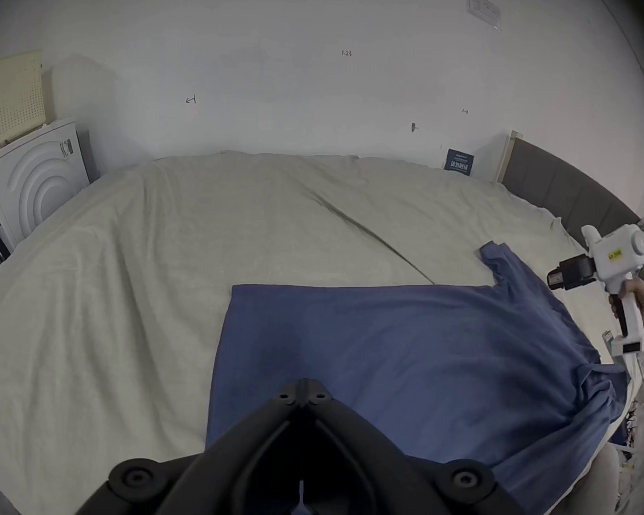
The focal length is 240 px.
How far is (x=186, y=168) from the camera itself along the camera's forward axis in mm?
689

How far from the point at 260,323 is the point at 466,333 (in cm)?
27.0

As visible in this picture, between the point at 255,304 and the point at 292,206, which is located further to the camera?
the point at 292,206

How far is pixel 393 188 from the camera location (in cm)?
65.8

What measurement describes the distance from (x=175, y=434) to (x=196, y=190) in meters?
0.539

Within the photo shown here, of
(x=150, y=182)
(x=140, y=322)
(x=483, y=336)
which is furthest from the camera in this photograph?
(x=150, y=182)

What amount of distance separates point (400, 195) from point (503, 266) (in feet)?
1.068

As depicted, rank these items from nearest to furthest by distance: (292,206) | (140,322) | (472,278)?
(140,322), (472,278), (292,206)

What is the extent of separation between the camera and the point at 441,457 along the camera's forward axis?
0.500 ft

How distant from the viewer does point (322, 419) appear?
7.2 centimetres

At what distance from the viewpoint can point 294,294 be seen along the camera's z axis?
0.956 ft

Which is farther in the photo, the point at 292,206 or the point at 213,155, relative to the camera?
the point at 213,155

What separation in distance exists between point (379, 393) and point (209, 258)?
29.3 centimetres

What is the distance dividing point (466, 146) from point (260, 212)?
1.142 metres

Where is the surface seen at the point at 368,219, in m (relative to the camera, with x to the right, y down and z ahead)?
(0.094, -0.077, 0.474)

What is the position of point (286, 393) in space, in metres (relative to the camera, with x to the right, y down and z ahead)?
(-0.014, 0.058, 0.090)

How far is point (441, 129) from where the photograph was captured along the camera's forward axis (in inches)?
37.69

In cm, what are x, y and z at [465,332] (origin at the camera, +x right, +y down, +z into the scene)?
(19.7, 9.7, 27.5)

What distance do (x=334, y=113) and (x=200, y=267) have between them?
0.887 meters

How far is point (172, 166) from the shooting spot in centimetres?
71.0

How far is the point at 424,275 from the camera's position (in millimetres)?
356

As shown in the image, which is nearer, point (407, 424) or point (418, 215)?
point (407, 424)

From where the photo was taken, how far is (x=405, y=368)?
0.230m
